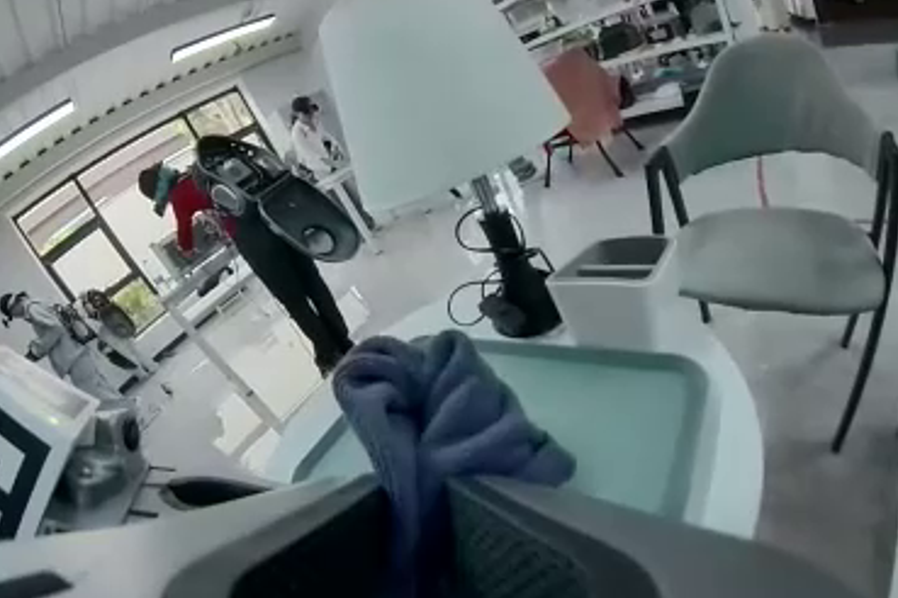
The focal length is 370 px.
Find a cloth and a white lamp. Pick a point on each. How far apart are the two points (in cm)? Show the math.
Cloth: pixel (431, 414), depth ≈ 11.4 cm
White lamp: pixel (436, 91), depth ≈ 24.9 cm
Gap in the image plane ≈ 18.6 cm
Depth gap = 24.9 - 11.4 = 13.5 cm
Straight-line distance = √(gap in the image plane² + depth gap²) = √(18.6² + 13.5²) = 23.0 cm
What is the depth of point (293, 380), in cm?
204.3
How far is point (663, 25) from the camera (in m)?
2.128
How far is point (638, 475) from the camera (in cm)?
20.9
